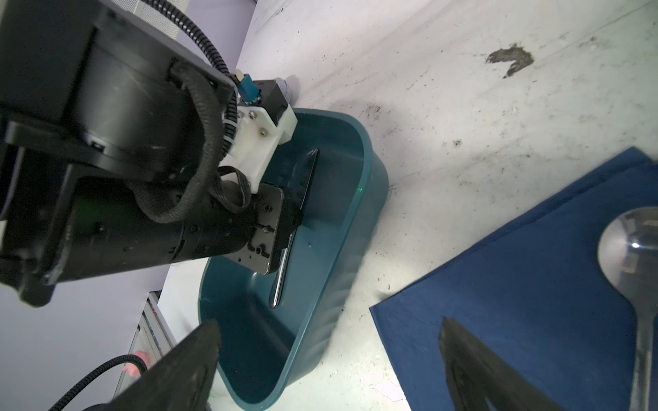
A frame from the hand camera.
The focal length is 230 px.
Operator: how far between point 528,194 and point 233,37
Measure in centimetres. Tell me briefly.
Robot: approx 65.6 cm
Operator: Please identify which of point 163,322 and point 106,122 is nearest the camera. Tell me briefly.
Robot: Point 106,122 is nearer.
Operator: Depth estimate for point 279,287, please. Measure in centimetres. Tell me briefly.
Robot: Somewhere near 27.6 cm.
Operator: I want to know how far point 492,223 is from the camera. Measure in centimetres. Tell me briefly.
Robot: Estimated at 16.8 cm.
